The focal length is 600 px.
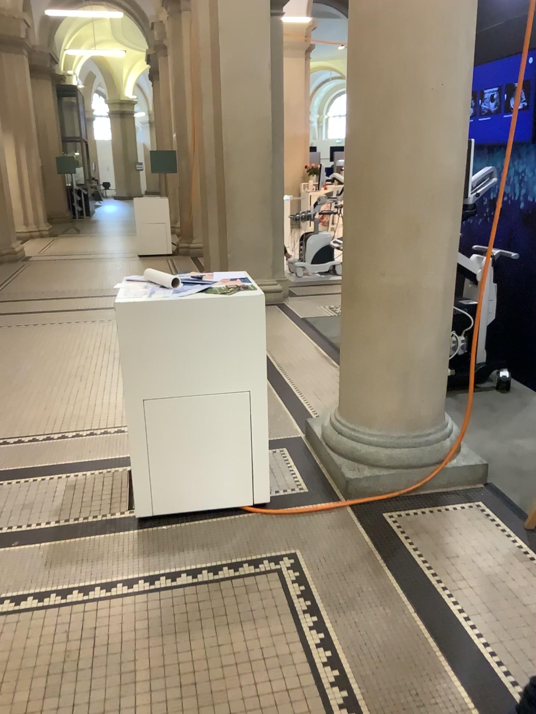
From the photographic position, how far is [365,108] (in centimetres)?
249

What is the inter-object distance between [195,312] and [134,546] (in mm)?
999

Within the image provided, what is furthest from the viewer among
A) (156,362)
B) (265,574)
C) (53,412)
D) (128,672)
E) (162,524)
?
(53,412)

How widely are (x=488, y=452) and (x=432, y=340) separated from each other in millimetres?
858

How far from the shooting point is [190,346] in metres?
2.44

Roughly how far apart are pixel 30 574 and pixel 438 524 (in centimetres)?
168

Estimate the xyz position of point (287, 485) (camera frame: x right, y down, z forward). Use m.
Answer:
(0.09, 0.63, 2.89)

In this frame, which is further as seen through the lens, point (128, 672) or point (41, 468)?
point (41, 468)

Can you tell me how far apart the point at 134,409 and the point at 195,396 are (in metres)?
0.26

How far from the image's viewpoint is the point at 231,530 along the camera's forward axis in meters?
2.56

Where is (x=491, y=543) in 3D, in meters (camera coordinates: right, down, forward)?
(0.91, 0.77, 2.44)

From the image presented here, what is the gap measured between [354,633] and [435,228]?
5.42 feet

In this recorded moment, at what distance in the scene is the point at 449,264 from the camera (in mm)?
2686

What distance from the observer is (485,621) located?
2023mm

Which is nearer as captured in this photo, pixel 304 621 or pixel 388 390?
pixel 304 621

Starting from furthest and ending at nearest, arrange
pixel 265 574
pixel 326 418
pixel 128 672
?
pixel 326 418 → pixel 265 574 → pixel 128 672

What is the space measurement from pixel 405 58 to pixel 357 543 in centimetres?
197

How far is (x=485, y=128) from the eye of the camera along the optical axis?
2531 millimetres

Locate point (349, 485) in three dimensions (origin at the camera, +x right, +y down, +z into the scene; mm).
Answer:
(379, 619, 2828)

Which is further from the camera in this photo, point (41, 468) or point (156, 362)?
point (41, 468)

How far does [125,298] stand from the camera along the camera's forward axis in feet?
7.87

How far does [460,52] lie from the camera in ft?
7.89

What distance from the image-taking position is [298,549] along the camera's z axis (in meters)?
2.42
